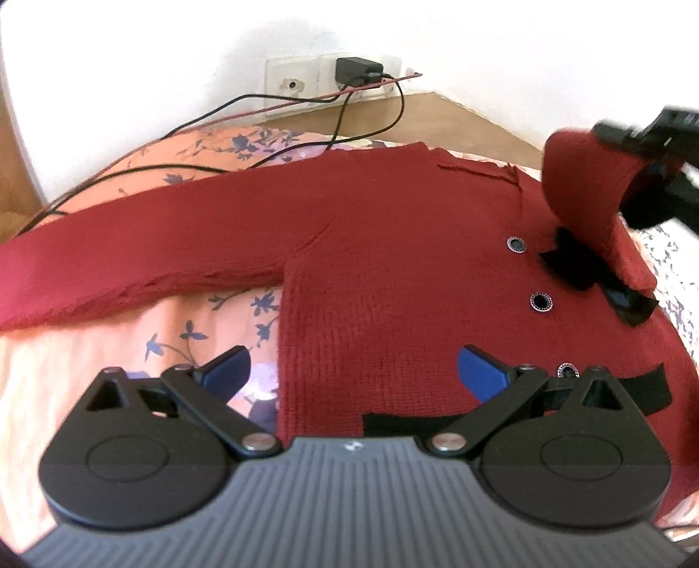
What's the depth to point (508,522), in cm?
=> 3.6
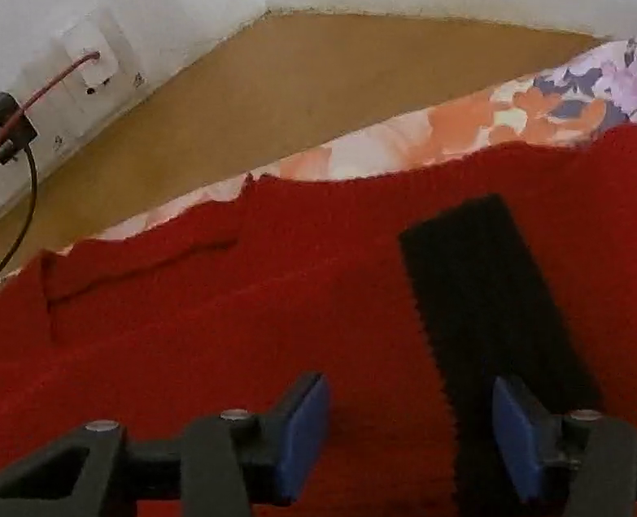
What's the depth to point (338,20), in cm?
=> 50.3
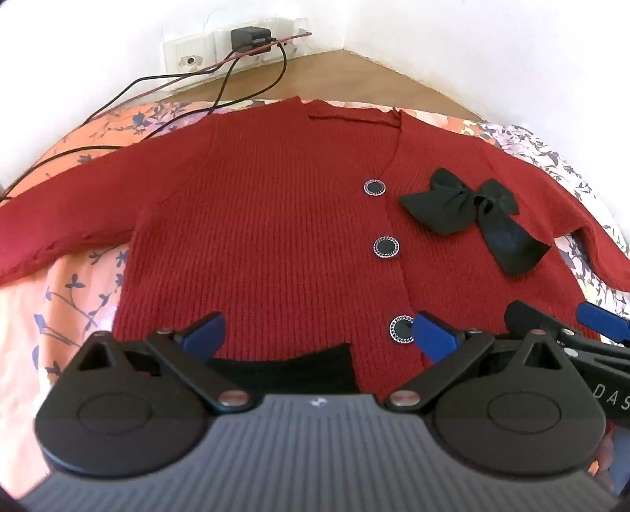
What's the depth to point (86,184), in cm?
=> 24.2
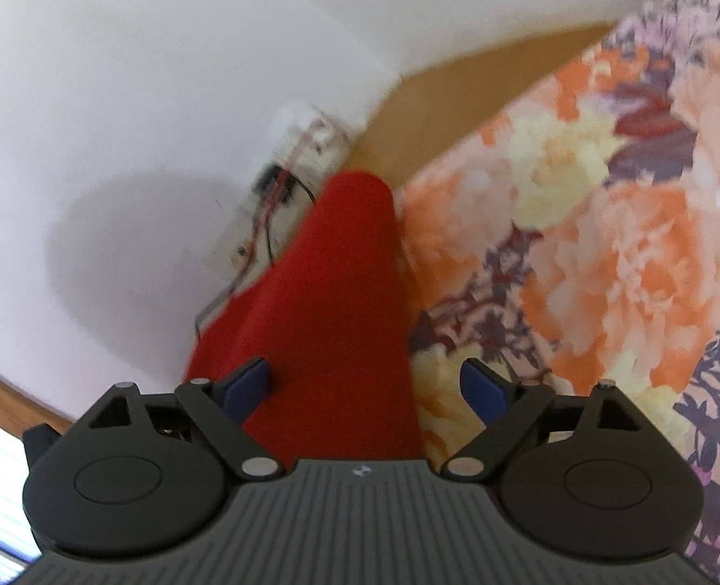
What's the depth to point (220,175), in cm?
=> 43.8
